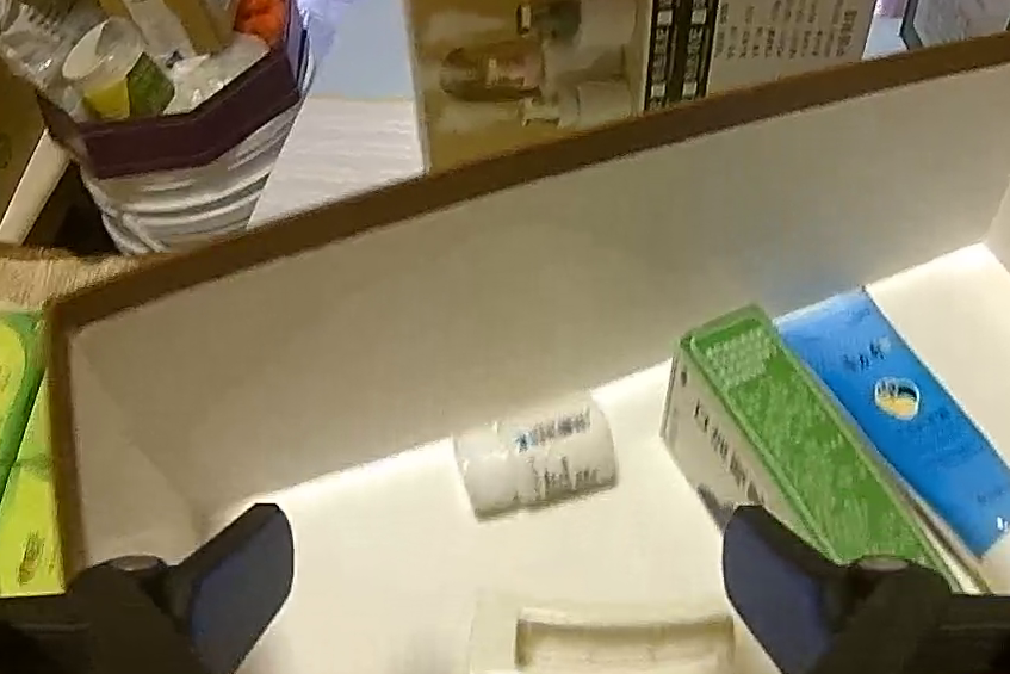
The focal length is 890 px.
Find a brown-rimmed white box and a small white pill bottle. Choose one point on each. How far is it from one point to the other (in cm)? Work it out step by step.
Brown-rimmed white box: pixel (651, 224), depth ≈ 25.8 cm
Small white pill bottle: pixel (539, 456), depth ≈ 27.3 cm
Offset in the image plane ≈ 7.7 cm
Depth offset = 27.3 - 25.8 = 1.5 cm
Distance = √(offset in the image plane² + depth offset²) = √(7.7² + 1.5²) = 7.8 cm
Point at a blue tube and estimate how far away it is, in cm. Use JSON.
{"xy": [915, 431], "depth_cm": 28.5}
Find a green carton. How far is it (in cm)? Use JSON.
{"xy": [807, 456], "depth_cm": 23.1}
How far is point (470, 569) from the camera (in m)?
0.28
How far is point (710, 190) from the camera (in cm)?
25.7
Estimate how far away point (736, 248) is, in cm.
28.2
